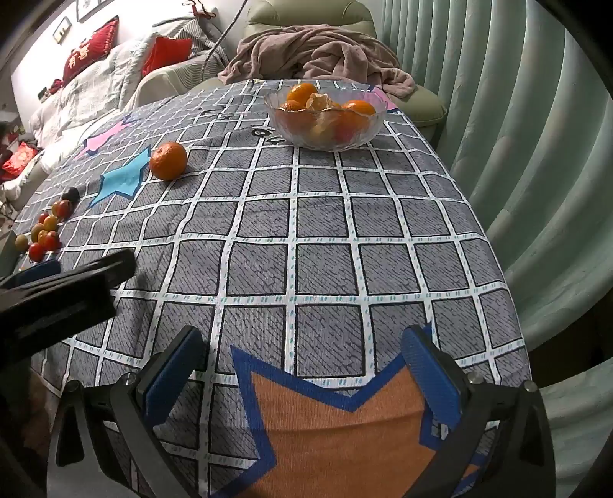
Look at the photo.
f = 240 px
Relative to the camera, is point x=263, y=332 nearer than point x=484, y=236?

yep

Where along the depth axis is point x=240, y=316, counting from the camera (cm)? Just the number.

11.8

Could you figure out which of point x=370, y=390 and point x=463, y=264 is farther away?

point x=463, y=264

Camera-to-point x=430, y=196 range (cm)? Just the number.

17.1

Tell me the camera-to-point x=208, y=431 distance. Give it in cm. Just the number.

8.3

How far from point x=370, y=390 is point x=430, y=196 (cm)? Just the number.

15.7

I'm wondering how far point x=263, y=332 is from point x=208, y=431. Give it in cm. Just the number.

5.9

